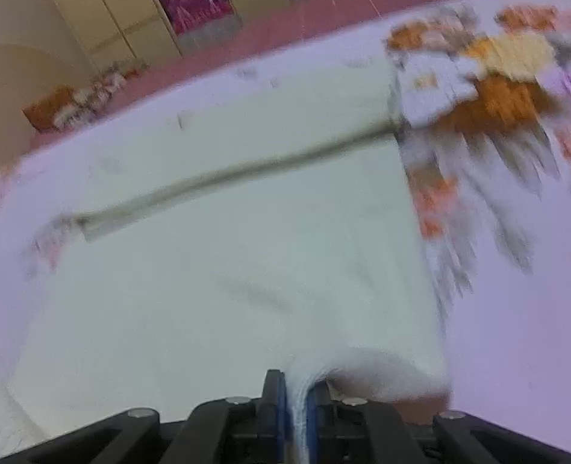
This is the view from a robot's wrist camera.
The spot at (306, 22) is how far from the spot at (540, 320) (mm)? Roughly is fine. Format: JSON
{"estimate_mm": 1706}

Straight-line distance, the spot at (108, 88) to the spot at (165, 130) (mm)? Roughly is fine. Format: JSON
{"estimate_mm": 1930}

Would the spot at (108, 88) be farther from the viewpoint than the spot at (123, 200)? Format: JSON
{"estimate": true}

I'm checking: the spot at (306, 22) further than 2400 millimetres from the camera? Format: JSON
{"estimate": false}

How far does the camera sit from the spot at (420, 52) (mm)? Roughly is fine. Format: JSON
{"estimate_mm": 509}

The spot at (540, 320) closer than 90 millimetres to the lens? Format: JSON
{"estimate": false}

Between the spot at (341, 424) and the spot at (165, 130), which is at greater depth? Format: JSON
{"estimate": "spot at (165, 130)"}

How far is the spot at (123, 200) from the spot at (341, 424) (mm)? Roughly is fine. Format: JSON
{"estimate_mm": 444}

